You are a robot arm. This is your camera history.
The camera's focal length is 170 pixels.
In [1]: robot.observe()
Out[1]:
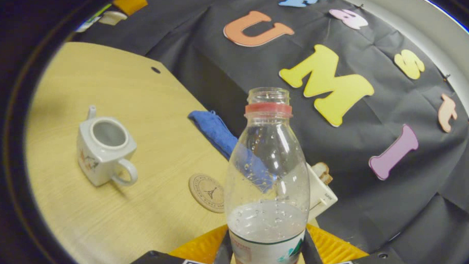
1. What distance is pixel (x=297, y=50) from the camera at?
638 mm
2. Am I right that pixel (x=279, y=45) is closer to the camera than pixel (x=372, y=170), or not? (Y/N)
N
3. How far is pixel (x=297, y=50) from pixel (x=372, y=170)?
681 mm
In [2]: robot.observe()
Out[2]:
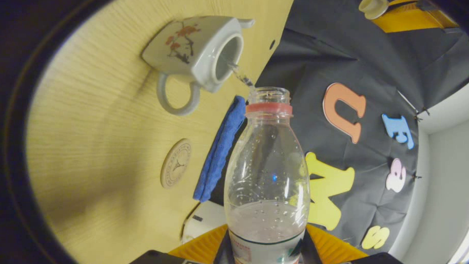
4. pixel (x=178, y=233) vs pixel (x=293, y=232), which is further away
Pixel (x=178, y=233)
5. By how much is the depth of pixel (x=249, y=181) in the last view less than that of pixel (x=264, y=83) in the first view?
567 mm
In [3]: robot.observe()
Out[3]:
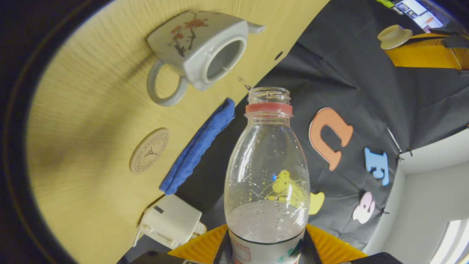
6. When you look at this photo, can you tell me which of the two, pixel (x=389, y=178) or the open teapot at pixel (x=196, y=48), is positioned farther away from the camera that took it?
Pixel (x=389, y=178)
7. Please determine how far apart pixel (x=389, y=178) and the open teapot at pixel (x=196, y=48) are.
1584 mm
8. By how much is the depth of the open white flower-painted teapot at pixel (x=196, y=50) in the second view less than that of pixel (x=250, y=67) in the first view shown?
590 mm
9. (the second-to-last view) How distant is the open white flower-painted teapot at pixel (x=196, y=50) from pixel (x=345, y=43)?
1077 mm
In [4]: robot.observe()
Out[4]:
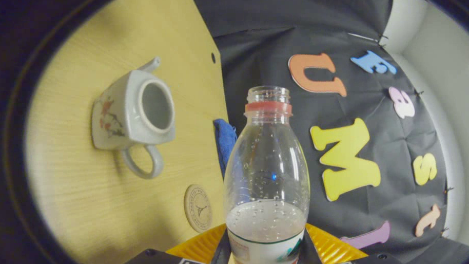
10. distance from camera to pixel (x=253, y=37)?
869 mm
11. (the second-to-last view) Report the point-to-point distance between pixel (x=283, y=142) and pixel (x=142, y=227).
501 mm
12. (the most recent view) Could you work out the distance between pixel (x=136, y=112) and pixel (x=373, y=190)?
817 mm
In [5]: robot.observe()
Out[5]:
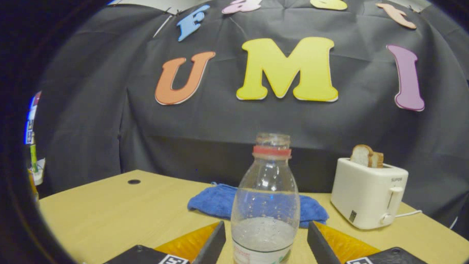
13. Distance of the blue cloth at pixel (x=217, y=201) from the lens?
370 mm
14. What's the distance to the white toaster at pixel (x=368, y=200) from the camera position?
221 mm
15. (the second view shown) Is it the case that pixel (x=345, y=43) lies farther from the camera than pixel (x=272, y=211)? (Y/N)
Y
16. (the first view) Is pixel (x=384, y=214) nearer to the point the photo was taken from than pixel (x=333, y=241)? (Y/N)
N
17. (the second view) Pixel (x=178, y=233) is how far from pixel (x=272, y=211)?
474 mm
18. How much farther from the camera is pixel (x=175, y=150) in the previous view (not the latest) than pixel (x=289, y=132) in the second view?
177 mm
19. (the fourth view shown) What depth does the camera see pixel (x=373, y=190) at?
481 mm
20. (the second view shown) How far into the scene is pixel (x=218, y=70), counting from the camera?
130 mm
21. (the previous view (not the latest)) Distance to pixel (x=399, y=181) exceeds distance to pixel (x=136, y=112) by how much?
359 mm
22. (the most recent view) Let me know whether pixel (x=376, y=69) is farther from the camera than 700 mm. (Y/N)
N
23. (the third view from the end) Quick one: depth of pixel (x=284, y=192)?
83 mm
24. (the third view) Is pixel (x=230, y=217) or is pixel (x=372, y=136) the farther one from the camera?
Pixel (x=372, y=136)
